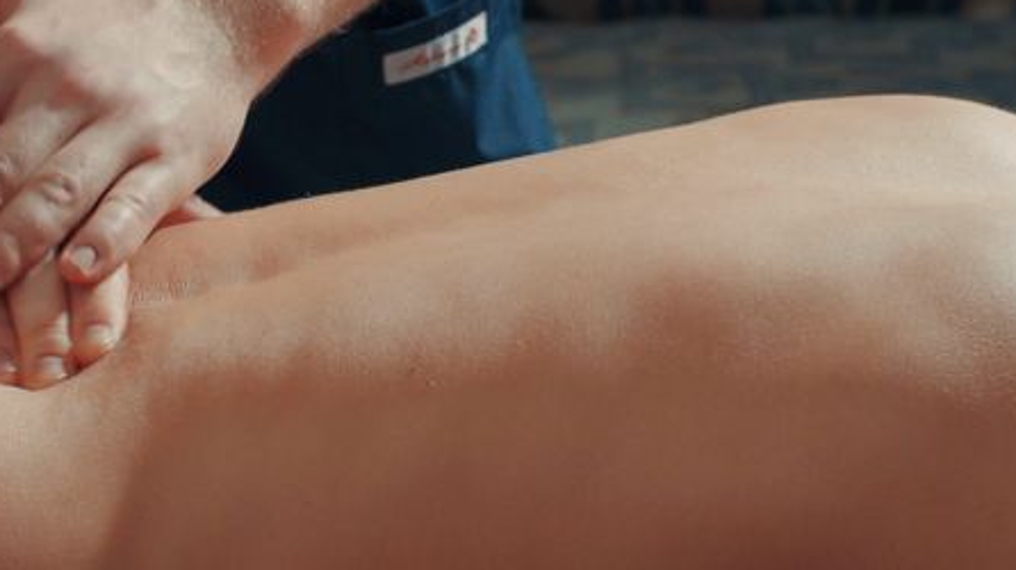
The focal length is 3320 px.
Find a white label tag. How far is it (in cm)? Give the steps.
Position in the image: (436, 53)
Edge pixels: (383, 76), (488, 26)
Apparent span = √((488 − 383)² + (76 − 26)²) = 116 px
Physical span ≈ 5.5 cm
Distance from the camera = focal length × physical span / apparent span = 3320 × 5.5 / 116 = 157.4 cm
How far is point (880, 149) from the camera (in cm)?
117.9
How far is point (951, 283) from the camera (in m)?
1.079
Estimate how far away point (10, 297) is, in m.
1.245
